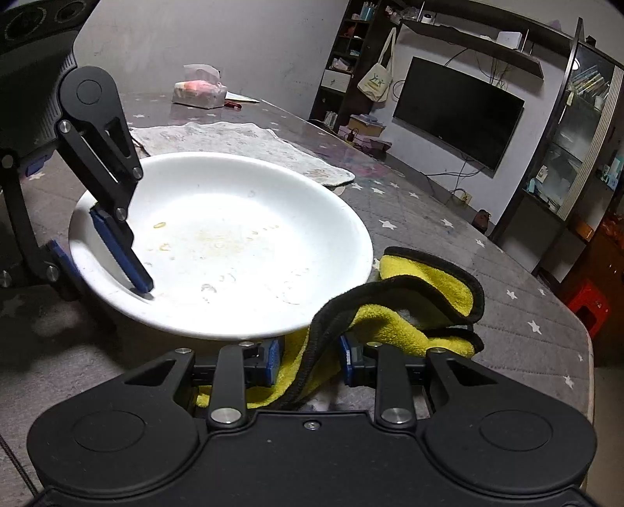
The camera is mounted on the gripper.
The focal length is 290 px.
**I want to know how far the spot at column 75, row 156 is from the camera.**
0.11 m

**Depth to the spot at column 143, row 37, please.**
1.24 m

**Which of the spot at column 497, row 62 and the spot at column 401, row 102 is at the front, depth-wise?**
The spot at column 497, row 62

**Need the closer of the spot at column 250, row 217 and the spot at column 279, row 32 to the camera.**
The spot at column 250, row 217

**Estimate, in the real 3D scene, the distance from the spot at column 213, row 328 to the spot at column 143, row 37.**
2.14 m

